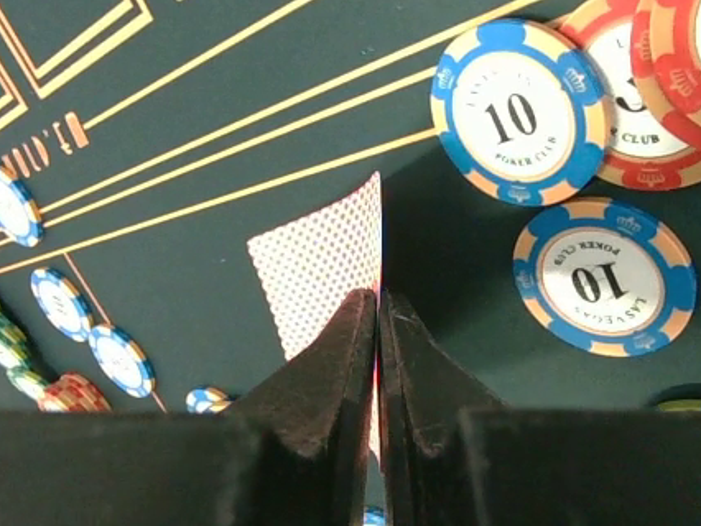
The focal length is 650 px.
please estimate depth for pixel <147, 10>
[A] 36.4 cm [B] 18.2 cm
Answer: B
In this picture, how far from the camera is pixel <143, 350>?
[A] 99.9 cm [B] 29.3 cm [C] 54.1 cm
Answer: B
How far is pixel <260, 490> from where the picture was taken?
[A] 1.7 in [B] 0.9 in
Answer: A
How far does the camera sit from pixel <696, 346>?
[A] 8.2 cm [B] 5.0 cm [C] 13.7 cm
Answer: C
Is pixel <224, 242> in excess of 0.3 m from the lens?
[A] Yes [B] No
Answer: B
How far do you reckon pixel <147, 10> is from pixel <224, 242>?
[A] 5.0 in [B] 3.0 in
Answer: B
